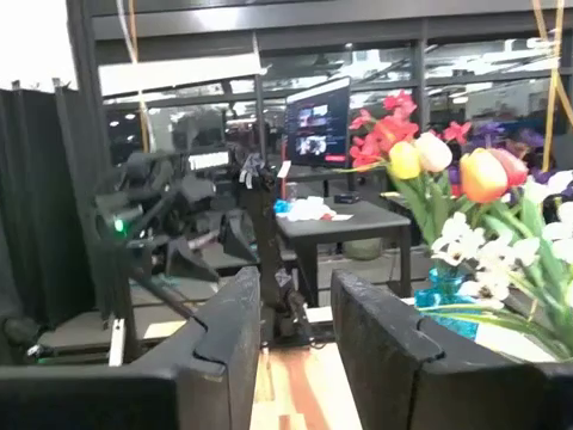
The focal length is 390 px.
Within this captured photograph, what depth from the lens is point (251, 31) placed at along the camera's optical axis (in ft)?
10.831

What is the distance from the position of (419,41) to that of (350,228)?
2.904 meters

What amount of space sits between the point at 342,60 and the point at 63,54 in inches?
90.36

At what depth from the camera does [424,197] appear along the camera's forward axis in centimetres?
46.4

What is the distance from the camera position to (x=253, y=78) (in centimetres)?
346.3

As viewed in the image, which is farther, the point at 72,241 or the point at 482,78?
the point at 482,78

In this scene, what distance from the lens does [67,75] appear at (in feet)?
8.110

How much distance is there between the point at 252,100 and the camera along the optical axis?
3.504 meters

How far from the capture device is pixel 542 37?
370.3cm

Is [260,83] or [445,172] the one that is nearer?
[445,172]

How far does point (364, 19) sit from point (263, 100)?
110.8 cm

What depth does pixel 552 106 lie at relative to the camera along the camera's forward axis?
3751 millimetres

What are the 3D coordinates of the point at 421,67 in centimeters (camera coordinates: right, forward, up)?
(123.6, 360.8, 135.4)

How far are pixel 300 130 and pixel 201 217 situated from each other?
116.7 centimetres

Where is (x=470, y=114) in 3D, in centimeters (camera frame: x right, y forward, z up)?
(173.2, 373.2, 95.2)

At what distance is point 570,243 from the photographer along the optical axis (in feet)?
0.750

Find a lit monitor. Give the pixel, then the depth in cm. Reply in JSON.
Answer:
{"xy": [319, 120], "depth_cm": 149.3}

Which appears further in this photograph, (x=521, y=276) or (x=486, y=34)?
(x=486, y=34)
